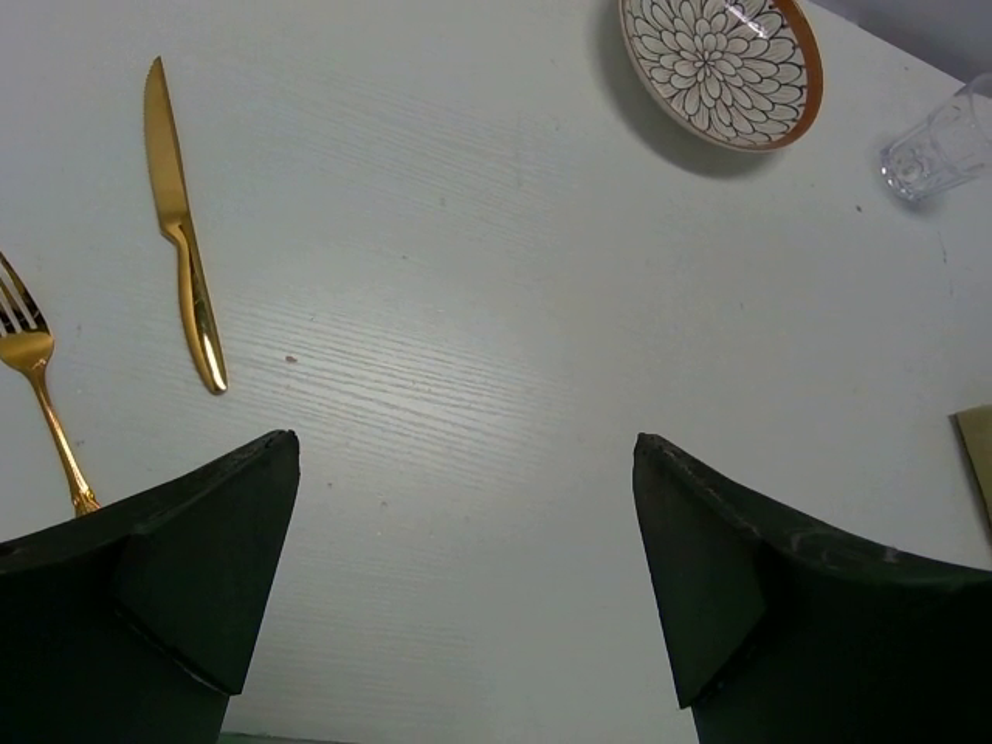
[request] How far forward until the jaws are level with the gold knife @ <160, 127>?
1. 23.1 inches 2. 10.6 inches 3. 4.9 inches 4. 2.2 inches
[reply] 2.
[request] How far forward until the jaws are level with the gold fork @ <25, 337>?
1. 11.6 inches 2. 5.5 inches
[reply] 2.
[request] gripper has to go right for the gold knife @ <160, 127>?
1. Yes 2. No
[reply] 2.
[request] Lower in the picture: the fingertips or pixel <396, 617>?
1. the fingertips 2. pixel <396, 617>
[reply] 2.
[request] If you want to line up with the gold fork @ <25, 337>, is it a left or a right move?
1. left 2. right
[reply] 1.
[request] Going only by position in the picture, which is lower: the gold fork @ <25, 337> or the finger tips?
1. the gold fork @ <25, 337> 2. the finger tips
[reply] 2.
